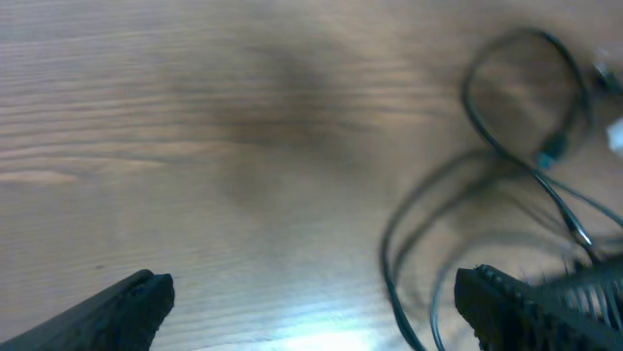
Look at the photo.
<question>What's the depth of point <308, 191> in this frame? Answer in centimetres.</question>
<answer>29.1</answer>
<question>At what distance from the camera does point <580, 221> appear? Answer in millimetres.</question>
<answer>309</answer>
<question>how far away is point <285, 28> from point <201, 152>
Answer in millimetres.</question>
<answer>152</answer>
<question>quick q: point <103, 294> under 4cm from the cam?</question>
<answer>no</answer>
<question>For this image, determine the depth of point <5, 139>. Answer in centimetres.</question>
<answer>27.5</answer>
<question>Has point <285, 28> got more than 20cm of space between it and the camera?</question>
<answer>yes</answer>
